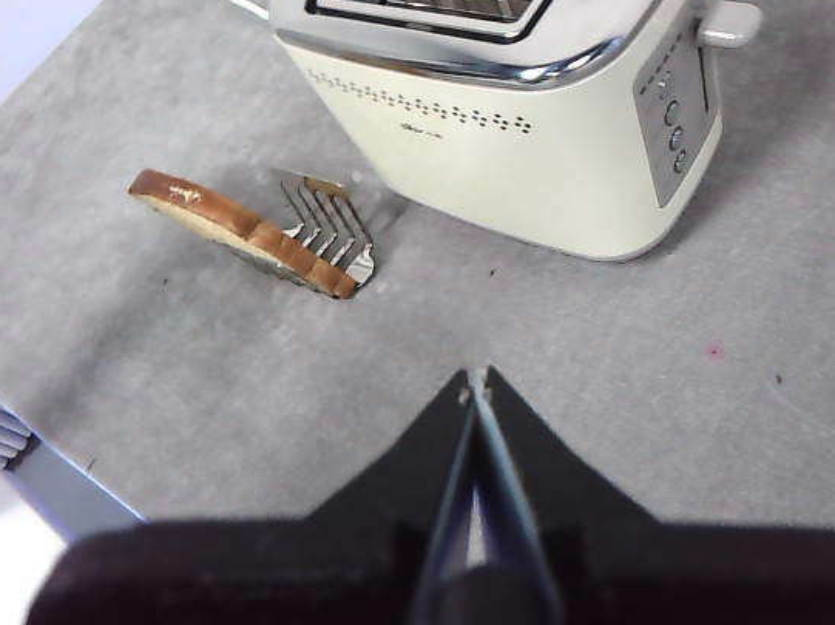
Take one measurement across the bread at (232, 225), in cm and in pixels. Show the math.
Actual span ≈ 16.4 cm
Edges: (136, 177), (355, 287)
Span in the image = √((355 - 136)² + (287 - 177)²) = 245 px
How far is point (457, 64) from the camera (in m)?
0.343
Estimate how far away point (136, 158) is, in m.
0.719
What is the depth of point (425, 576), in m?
0.074
